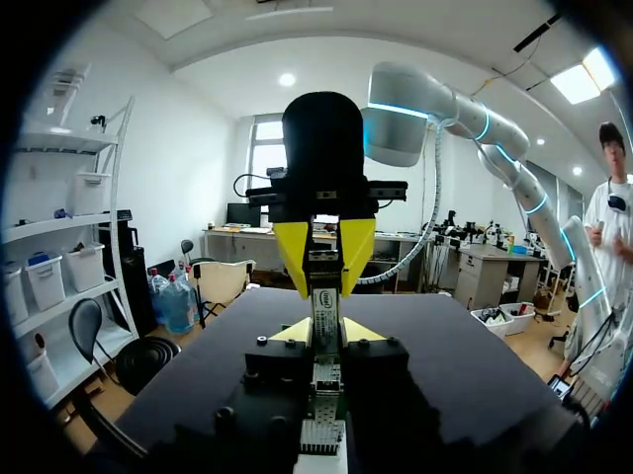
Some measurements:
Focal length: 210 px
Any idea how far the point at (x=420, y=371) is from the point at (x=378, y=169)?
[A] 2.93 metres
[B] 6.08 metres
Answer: A
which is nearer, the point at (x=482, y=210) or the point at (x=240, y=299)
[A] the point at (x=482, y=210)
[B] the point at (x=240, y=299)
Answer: B
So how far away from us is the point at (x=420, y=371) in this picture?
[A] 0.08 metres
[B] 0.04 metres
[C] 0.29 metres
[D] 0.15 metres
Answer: C
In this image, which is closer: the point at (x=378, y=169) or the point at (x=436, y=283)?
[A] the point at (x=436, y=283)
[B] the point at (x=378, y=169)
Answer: A
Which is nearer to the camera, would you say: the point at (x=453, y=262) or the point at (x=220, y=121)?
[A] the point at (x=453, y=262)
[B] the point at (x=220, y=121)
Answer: A
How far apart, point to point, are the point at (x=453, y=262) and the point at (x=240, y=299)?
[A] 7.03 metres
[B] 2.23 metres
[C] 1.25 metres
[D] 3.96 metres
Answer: B
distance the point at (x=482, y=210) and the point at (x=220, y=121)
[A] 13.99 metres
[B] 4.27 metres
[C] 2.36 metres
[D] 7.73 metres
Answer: B
